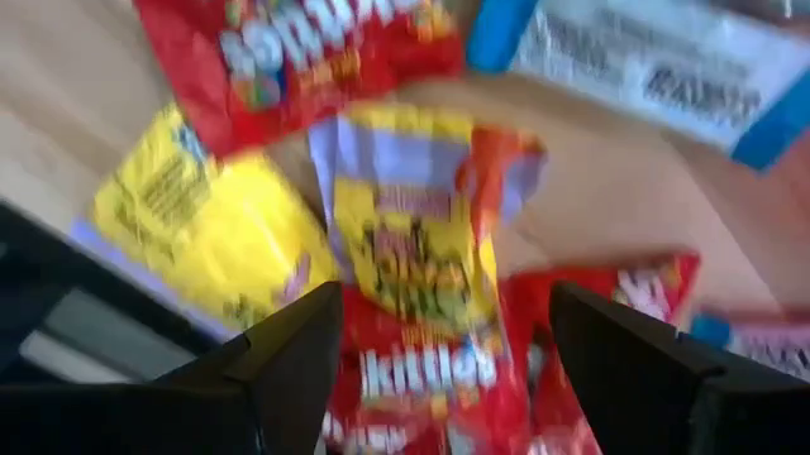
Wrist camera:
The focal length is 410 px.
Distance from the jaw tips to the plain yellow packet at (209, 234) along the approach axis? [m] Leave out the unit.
0.028
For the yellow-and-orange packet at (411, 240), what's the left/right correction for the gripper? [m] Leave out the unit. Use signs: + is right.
-0.011
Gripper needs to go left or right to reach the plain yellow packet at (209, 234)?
left
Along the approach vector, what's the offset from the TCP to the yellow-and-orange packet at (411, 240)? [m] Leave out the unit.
0.015
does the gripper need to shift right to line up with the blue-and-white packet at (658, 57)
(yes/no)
Yes
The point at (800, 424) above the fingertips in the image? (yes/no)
No
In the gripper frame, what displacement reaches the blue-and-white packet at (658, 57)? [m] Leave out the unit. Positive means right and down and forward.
[0.050, -0.060, 0.013]
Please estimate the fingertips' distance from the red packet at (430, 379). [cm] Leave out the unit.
5.3
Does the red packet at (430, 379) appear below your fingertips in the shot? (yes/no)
Yes
